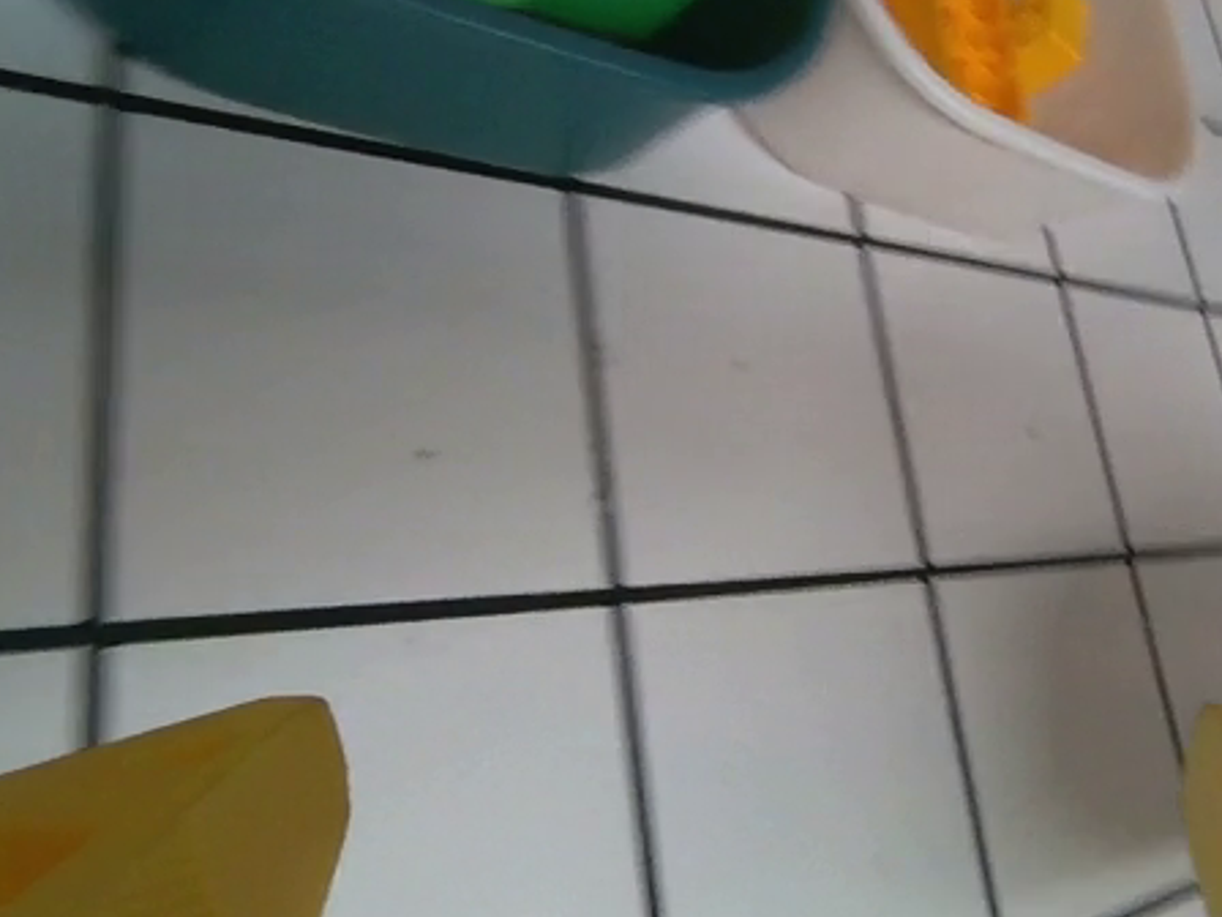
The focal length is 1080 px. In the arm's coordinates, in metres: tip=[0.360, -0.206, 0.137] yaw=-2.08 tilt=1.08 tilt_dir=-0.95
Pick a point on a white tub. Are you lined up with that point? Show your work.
White tub: pixel (1081, 110)
Spot straight below the gripper: (293, 819)
Offset right in the image ~ 0.214 m
Offset up in the image ~ 0.235 m
Image right, in the arm's axes = (cos(yaw), sin(yaw)) = (cos(-2.08), sin(-2.08)) = (-0.487, -0.873)
Image up, in the arm's axes = (-sin(yaw), cos(yaw)) = (0.873, -0.487)
Move = offset right * image right + offset up * image up = 0.214 * (-0.487, -0.873) + 0.235 * (0.873, -0.487) = (0.101, -0.301) m
New position = tip + move = (0.360, -0.206) + (0.101, -0.301) = (0.461, -0.507) m
Length of the move = sqrt(0.101**2 + (-0.301)**2) = 0.317 m
Lined up (within 0.02 m)? 0.317 >= 0.02, so no
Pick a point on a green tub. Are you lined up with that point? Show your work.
Green tub: pixel (426, 53)
Spot straight below the gripper: (293, 819)
Offset right in the image ~ -0.016 m (measured in the arm's xy plane; from this camera angle, the point appears right of the landing spot)
Offset up in the image ~ 0.124 m
Image right, in the arm's axes = (cos(yaw), sin(yaw)) = (cos(-2.08), sin(-2.08)) = (-0.487, -0.873)
Image up, in the arm's axes = (-sin(yaw), cos(yaw)) = (0.873, -0.487)
Move = offset right * image right + offset up * image up = -0.016 * (-0.487, -0.873) + 0.124 * (0.873, -0.487) = (0.116, -0.046) m
New position = tip + move = (0.360, -0.206) + (0.116, -0.046) = (0.476, -0.252) m
Length of the move = sqrt(0.116**2 + (-0.046)**2) = 0.125 m
Lined up (within 0.02 m)? 0.125 >= 0.02, so no
